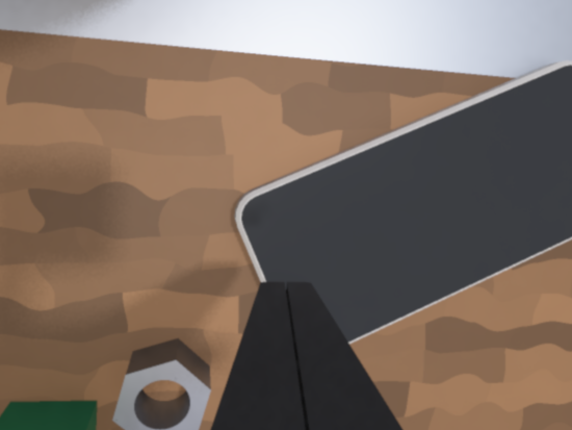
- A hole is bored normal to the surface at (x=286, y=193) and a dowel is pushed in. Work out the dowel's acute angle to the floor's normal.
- About 0 deg.
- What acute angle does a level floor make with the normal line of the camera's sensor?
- About 73 deg.
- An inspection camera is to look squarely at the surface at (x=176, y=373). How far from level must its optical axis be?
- About 90 deg.
